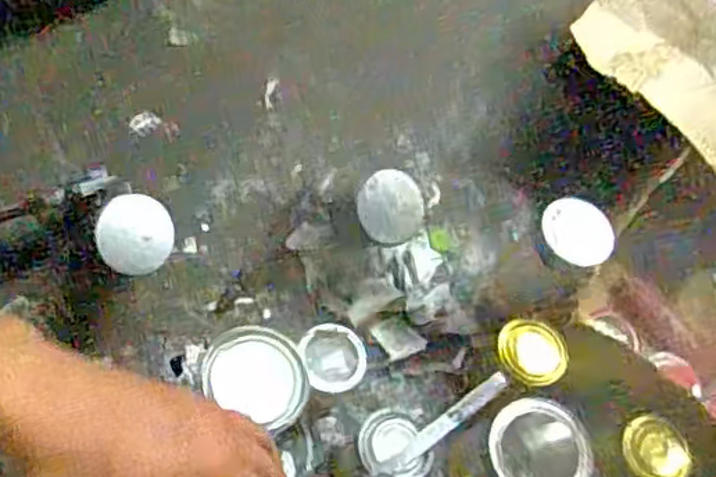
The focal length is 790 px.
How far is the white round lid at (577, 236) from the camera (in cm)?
81.1
